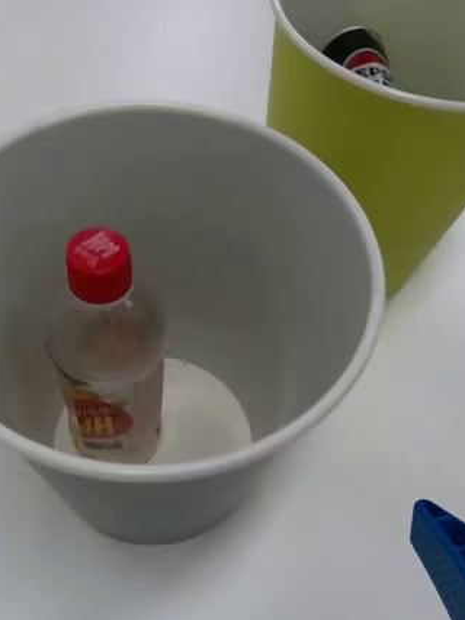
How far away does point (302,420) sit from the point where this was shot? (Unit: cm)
21.6 centimeters
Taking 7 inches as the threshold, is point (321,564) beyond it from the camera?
yep
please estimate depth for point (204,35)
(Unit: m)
0.746 meters
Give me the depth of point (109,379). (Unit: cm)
28.0 centimeters
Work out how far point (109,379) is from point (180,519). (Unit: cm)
8.6 centimeters
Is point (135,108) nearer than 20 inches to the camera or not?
yep
